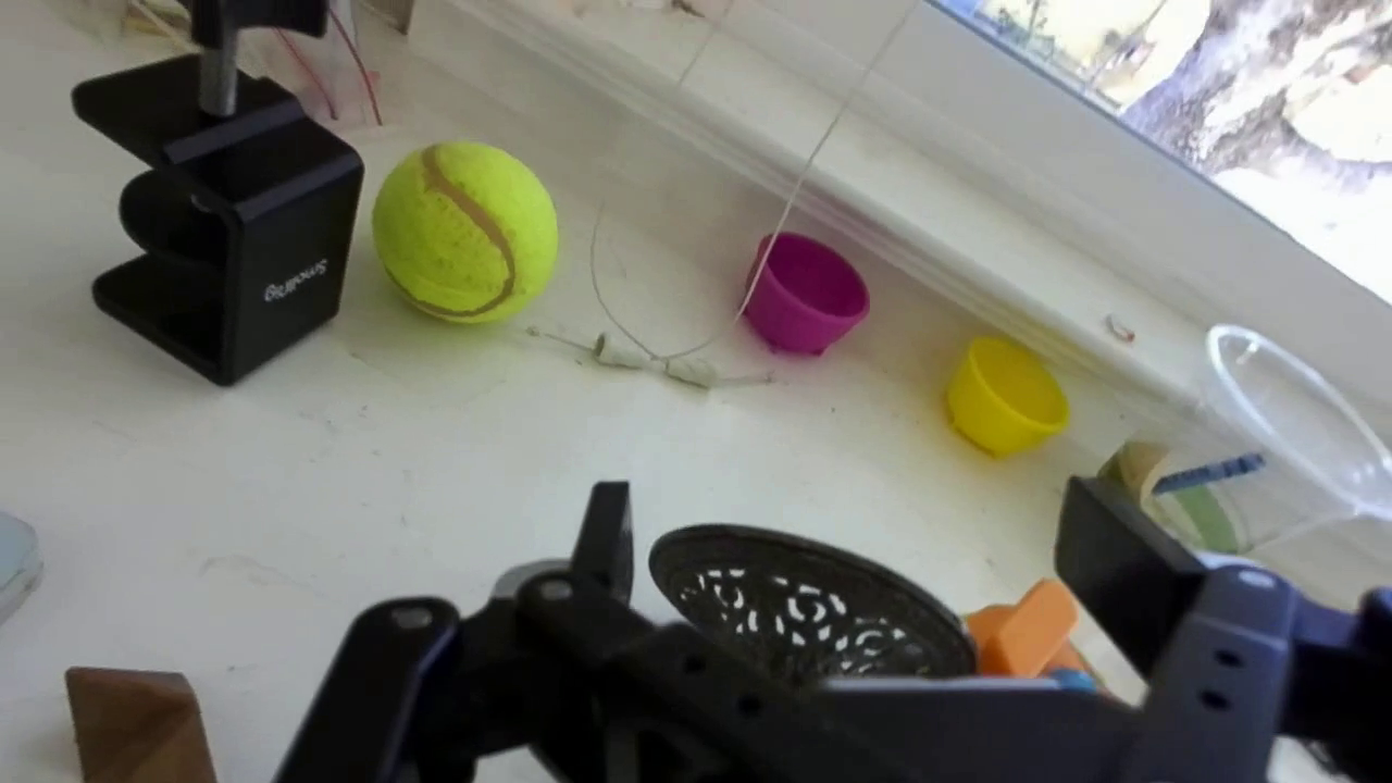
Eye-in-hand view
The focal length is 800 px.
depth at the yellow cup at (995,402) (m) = 0.384
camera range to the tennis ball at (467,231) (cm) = 26.5
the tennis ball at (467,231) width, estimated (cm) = 6.2
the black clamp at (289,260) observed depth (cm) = 22.9
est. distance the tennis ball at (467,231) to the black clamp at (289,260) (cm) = 5.6
